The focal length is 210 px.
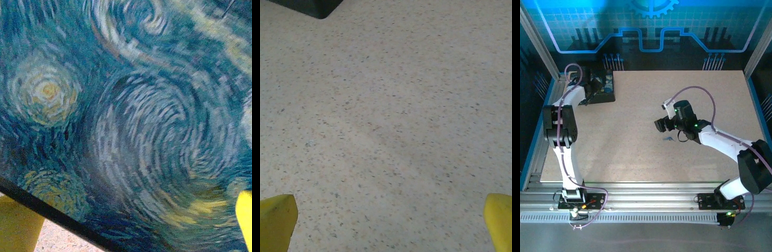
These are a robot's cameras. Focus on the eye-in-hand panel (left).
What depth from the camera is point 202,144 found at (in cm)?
8.9

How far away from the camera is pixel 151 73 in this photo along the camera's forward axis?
3.26 inches

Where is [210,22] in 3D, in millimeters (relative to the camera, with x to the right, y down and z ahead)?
(39, -47, 90)

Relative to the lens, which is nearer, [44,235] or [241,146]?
[241,146]

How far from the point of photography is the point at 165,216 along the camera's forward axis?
0.08 m

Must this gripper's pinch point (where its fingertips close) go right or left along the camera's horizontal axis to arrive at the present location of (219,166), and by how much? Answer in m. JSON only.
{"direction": "right", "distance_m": 0.037}

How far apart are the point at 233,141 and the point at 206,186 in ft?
0.08

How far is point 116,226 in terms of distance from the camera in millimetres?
81

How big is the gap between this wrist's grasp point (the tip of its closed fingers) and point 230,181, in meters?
0.04

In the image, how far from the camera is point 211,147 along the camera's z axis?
9.1 cm

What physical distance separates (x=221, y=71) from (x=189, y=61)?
0.02 metres

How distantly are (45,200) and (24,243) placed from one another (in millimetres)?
22

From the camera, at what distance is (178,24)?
86 millimetres

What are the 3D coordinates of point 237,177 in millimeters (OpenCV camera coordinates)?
(54, 25, 94)

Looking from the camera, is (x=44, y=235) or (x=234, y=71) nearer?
(x=234, y=71)

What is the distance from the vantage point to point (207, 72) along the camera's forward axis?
0.296 ft

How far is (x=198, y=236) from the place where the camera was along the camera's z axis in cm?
8.8

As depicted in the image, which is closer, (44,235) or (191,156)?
(191,156)

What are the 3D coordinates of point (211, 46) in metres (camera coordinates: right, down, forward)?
(0.039, -0.036, 0.091)

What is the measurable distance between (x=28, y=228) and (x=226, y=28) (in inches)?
4.81

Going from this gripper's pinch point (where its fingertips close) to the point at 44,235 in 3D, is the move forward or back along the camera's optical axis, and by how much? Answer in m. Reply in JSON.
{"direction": "forward", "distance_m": 0.053}

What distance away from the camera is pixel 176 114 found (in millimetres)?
85

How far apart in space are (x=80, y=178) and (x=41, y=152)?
17mm

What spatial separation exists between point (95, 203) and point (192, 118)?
5.3cm

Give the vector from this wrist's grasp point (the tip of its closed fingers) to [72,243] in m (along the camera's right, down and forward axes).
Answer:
(-0.046, 0.052, 0.059)
